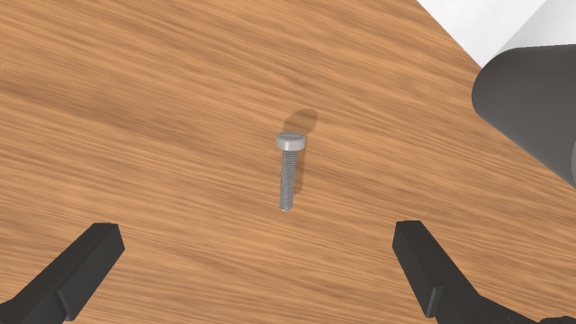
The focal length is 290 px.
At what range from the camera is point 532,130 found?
0.138m

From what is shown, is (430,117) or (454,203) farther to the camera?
(454,203)

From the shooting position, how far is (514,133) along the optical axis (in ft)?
0.509

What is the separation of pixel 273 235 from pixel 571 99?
0.643ft

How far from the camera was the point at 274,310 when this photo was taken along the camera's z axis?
28.0 cm

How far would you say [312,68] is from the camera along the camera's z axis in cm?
18.6

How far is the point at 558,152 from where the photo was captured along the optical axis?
124 millimetres

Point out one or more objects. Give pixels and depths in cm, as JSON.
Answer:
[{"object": "bolt", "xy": [288, 165], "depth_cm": 19.9}, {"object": "cup", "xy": [533, 103], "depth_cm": 13.8}]

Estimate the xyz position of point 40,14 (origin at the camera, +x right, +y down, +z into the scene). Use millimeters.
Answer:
(-142, -85, 170)

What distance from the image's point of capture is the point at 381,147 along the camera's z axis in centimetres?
21.0

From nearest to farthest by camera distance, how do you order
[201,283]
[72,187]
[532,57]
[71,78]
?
[532,57], [71,78], [72,187], [201,283]

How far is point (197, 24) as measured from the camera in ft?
0.570

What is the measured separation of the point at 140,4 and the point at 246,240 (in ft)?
0.589

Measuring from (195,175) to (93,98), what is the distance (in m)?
0.082

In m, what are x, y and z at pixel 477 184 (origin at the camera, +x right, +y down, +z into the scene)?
(0.144, 0.017, 0.224)

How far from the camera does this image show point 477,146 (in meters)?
0.211

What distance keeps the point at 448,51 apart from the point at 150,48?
0.183 meters

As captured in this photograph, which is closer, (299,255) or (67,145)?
(67,145)
